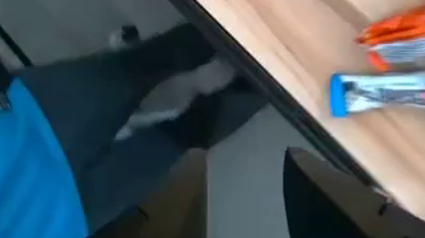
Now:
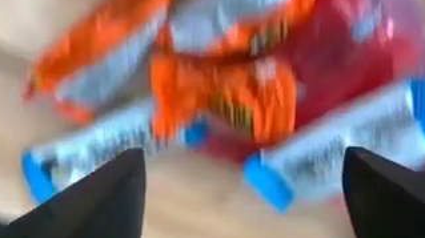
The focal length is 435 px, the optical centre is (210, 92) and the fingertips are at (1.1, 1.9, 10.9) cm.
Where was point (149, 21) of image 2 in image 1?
out of view
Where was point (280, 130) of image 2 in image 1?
out of view
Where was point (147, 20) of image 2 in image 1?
out of view
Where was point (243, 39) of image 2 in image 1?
out of view
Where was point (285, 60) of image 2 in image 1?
out of view
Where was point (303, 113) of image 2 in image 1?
out of view
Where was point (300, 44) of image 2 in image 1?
out of view
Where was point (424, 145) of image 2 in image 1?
out of view
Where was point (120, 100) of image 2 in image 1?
[413, 68]
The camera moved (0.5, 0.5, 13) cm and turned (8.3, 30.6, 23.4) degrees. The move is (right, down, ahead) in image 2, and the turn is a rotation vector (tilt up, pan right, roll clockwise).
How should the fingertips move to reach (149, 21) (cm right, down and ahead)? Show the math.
In image 1: out of view, so can't triangulate
Depth by eye ≈ 17.6 cm
Right of the camera = (x − centre x) × depth ÷ focal length = (149 − 210) × 17.6 ÷ 435 = -2.5 cm
Down from the camera = (y − centre y) × depth ÷ focal length = (21 − 92) × 17.6 ÷ 435 = -2.9 cm
From the fingertips = (right, down, depth) − fingertips = (-2.5, -2.9, 17.6) − (1.1, 1.9, 10.9) = (-3.6, -4.8, 6.7) cm
Between the fingers? no
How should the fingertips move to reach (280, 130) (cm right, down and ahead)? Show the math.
In image 1: out of view, so can't triangulate
Depth by eye ≈ 19.3 cm
Right of the camera = (x − centre x) × depth ÷ focal length = (280 − 210) × 19.3 ÷ 435 = 3.1 cm
Down from the camera = (y − centre y) × depth ÷ focal length = (130 − 92) × 19.3 ÷ 435 = 1.7 cm
From the fingertips = (right, down, depth) − fingertips = (3.1, 1.7, 19.3) − (1.1, 1.9, 10.9) = (2.0, -0.2, 8.4) cm
Between the fingers? no
